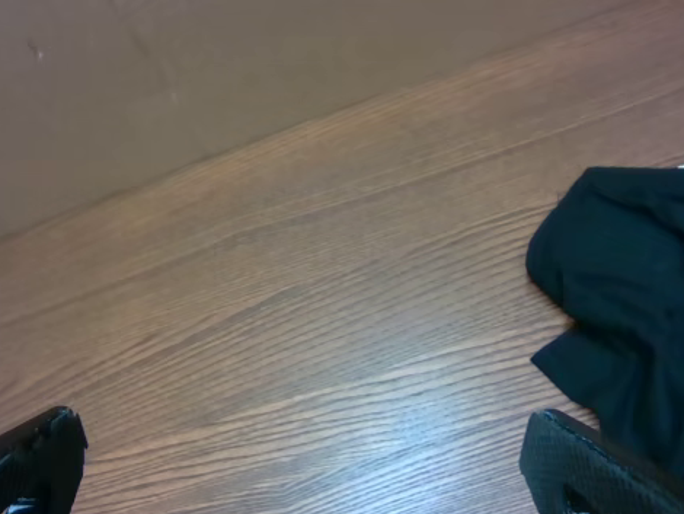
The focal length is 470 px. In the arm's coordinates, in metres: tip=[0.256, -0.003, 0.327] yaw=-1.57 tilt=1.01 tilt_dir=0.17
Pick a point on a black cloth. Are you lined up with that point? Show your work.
Black cloth: at (657, 321)
Spot straight below the gripper: below the image
Gap right in the image ~ 0.213 m
Gap up in the image ~ 0.143 m
Image right, in the arm's axes = (cos(yaw), sin(yaw)) = (cos(-1.57), sin(-1.57)) = (0.001, -1.000)
Image up, in the arm's axes = (-sin(yaw), cos(yaw)) = (1.000, 0.001)
Move = gap right * image right + gap up * image up = 0.213 * (0.001, -1.000) + 0.143 * (1.000, 0.001) = (0.143, -0.213) m
Goal = tip + move = (0.256, -0.003) + (0.143, -0.213) = (0.399, -0.216) m
Distance to move = sqrt(0.143**2 + (-0.213)**2) = 0.257 m
Lined up (within 0.02 m)? 0.257 >= 0.02, so no
